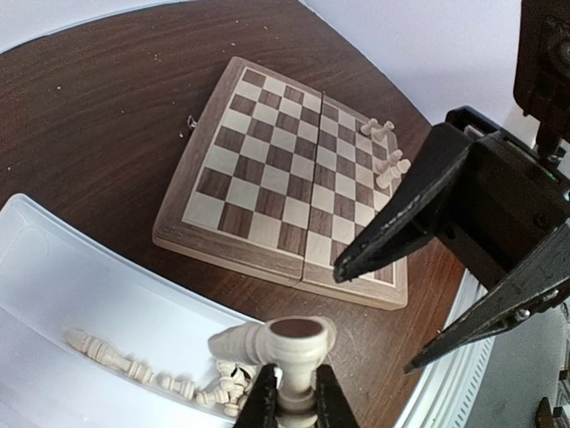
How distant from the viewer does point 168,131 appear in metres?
0.312

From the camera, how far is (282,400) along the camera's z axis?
71 mm

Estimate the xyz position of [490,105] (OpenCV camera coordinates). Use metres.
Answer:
(0.437, -0.259, 0.533)

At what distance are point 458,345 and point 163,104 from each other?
369 millimetres

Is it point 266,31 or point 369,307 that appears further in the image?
point 266,31

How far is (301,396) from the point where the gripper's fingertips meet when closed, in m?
0.021

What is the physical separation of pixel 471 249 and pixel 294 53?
489 mm

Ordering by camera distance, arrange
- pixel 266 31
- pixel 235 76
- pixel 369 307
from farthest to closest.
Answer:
pixel 266 31, pixel 235 76, pixel 369 307

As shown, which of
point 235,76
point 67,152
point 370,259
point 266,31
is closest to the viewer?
point 370,259

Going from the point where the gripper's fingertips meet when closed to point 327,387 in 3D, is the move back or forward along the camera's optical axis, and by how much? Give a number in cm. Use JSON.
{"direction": "back", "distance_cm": 2.0}

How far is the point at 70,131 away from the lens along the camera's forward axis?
0.839 feet

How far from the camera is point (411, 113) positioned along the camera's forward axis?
0.589 metres

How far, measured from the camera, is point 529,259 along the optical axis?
78mm

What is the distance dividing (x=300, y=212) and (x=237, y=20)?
41.2cm

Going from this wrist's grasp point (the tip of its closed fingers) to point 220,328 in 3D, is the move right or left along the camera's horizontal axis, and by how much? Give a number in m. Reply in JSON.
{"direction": "left", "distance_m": 0.065}

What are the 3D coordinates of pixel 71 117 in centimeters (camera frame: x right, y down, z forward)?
(-25.1, -11.9, 26.2)

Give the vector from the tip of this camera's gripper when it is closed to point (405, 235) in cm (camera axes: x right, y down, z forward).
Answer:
(5.3, -4.7, 4.5)

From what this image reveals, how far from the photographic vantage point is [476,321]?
8.0cm

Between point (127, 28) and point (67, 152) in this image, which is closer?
point (67, 152)

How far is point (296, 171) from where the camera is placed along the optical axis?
0.334 meters

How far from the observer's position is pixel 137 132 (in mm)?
293

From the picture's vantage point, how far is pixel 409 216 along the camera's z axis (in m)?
0.108

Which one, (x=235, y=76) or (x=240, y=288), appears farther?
(x=235, y=76)

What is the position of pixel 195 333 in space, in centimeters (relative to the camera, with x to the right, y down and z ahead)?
(-8.4, 9.5, 23.7)

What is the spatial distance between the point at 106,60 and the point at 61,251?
0.881ft

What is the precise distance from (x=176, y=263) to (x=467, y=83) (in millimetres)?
667

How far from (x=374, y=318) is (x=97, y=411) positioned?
299 mm
